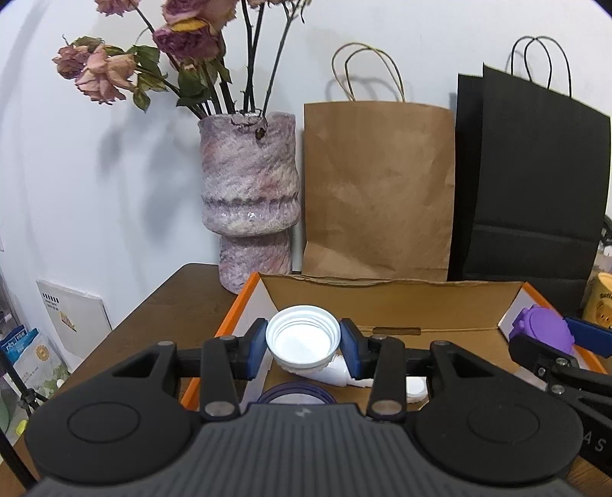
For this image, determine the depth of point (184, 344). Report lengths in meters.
Roughly 0.293 m.

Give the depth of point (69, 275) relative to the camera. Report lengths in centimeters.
Its depth is about 63.0 cm.

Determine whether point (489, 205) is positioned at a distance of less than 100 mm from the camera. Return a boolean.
False

